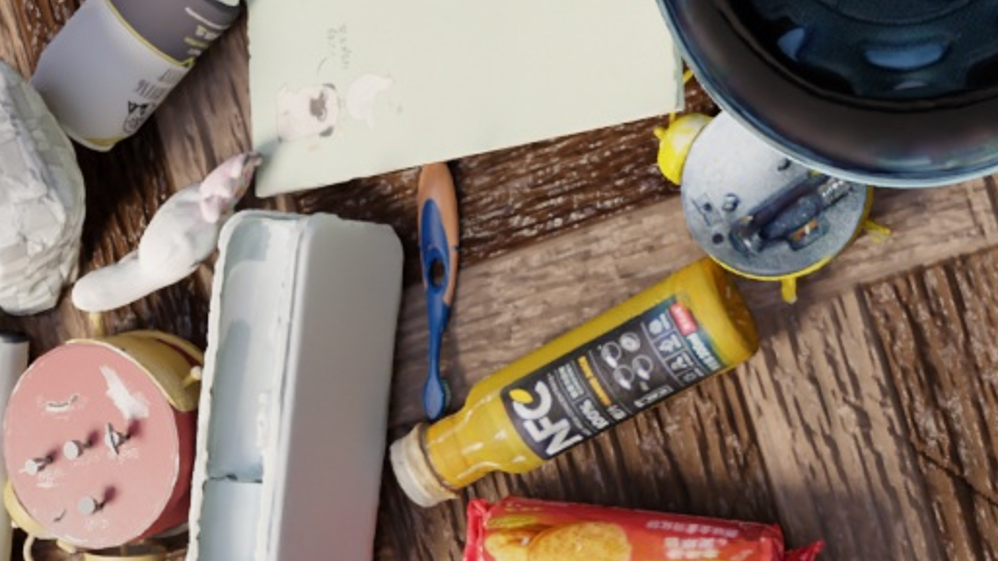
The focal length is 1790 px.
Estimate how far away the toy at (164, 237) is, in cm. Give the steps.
Edge pixels: (88, 313), (260, 158)
Physical span parallel to the image plane ≈ 12.3 cm
Span in pixels = sqrt((260 - 88)^2 + (313 - 158)^2) = 232 px
Distance = focal length * physical span / span in pixels = 1790 * 12.3 / 232 = 94.9 cm
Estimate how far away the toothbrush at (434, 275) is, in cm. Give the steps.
Edge pixels: (436, 162), (444, 413)
Physical span parallel to the image plane ≈ 12.9 cm
Span in pixels = sqrt((444 - 436)^2 + (413 - 162)^2) = 251 px
Distance = focal length * physical span / span in pixels = 1790 * 12.9 / 251 = 92.0 cm
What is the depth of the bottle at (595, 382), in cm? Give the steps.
Edge pixels: (395, 478), (741, 301)
Physical span parallel to the image plane ≈ 19.0 cm
Span in pixels = sqrt((741 - 395)^2 + (478 - 301)^2) = 389 px
Distance = focal length * physical span / span in pixels = 1790 * 19.0 / 389 = 87.4 cm
